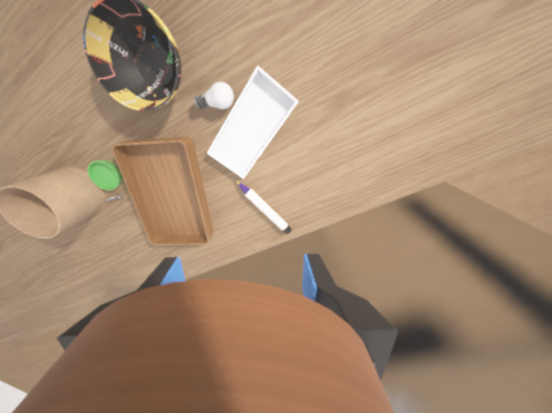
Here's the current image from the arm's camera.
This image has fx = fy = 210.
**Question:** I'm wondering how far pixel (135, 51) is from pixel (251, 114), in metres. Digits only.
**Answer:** 0.168

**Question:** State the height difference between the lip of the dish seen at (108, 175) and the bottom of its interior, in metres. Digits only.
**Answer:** 0.010

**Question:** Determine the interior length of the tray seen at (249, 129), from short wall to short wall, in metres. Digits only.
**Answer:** 0.131

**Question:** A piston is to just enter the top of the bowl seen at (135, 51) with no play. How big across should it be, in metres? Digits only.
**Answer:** 0.103

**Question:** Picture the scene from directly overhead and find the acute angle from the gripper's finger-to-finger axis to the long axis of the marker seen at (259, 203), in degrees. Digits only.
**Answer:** 48

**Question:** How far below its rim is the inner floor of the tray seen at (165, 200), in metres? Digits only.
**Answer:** 0.027

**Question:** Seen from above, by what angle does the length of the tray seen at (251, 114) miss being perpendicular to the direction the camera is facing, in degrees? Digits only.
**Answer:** 53

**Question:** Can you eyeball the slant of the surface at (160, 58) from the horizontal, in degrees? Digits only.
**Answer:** 0

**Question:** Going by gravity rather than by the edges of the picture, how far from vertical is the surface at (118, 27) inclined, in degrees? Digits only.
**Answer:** 32

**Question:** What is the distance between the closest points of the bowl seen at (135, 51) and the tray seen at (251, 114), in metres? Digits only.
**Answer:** 0.068

